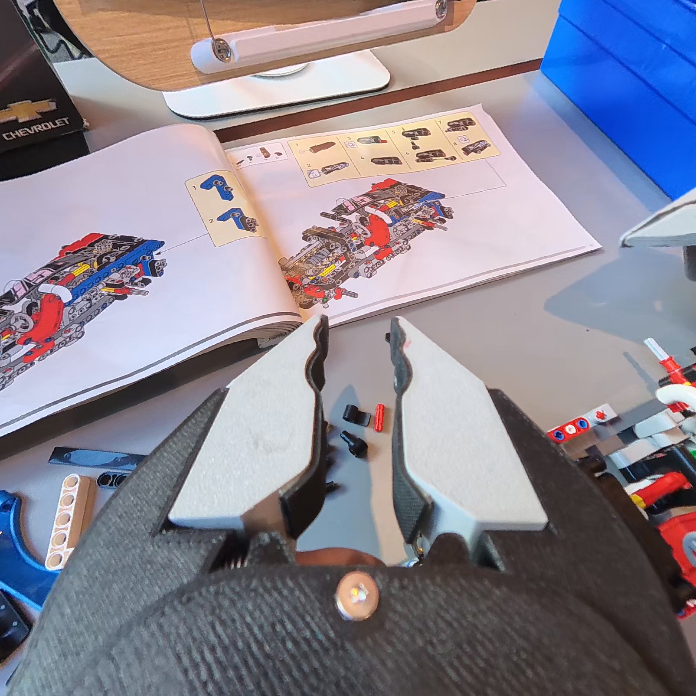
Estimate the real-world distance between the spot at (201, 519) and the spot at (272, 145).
12.4 inches.
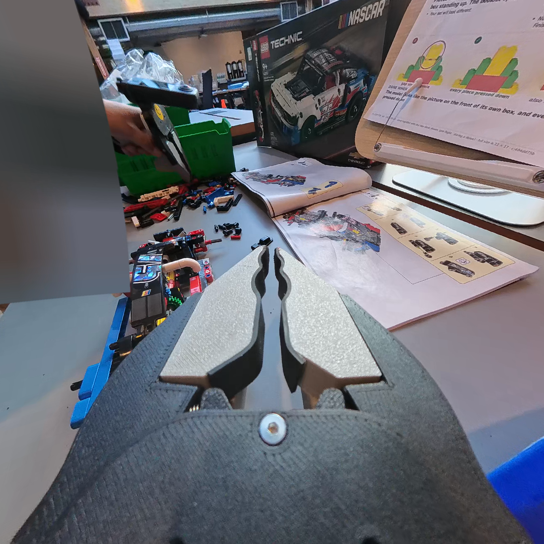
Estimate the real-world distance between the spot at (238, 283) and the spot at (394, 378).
2.6 inches.
